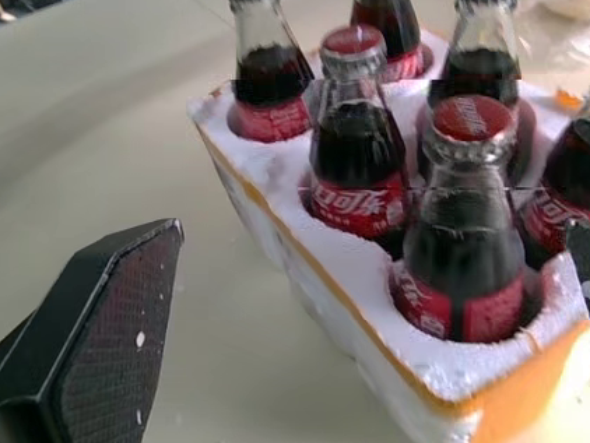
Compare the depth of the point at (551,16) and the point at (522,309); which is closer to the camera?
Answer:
The point at (522,309).
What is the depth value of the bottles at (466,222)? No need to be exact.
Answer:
Around 19 cm.
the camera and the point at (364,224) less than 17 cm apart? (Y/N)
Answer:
N.
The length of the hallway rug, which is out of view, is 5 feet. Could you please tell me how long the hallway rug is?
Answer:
5 feet
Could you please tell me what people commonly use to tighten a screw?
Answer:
A screwdriver
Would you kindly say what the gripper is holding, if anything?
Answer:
It doesn't appear to be holding anything
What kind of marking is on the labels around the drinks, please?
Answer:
White stylised lettering
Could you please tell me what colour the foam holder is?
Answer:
Mostly white
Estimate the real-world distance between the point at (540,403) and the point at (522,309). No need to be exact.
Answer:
Around 6 cm.
